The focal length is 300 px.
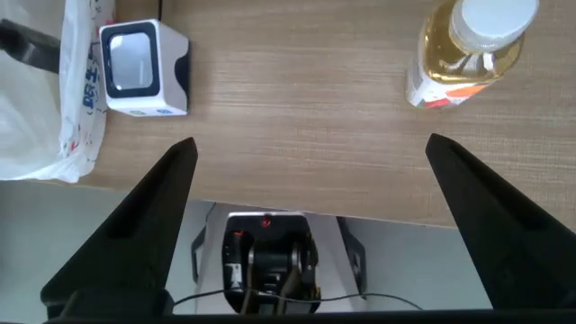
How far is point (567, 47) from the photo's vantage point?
0.302 m

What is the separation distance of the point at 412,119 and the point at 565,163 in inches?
6.10

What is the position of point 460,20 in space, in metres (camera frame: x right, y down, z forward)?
(0.102, -0.082, 0.169)

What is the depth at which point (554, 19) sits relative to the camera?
0.306 m

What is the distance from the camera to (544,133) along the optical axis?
303 millimetres

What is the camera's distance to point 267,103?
0.389 meters

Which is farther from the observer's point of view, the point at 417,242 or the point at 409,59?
the point at 417,242

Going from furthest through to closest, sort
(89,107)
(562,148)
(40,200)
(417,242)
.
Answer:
(40,200), (417,242), (89,107), (562,148)

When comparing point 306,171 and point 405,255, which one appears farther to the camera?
point 405,255

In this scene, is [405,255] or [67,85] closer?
[67,85]

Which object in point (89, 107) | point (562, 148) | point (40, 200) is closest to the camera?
point (562, 148)

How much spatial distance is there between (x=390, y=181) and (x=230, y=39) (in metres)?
0.287

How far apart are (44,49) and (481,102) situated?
0.550m

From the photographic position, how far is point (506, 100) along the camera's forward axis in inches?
12.34

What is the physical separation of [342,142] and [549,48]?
236 mm

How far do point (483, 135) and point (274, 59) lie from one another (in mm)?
266

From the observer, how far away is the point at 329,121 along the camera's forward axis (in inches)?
14.35

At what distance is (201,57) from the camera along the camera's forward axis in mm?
423

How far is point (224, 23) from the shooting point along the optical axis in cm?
41.5

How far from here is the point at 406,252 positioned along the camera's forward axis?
107.1 cm

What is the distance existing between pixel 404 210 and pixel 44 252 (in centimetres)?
166.6

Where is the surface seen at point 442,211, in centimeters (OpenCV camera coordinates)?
(17.5, 5.8, 32.6)

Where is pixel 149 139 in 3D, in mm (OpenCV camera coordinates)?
(-205, -31, 439)
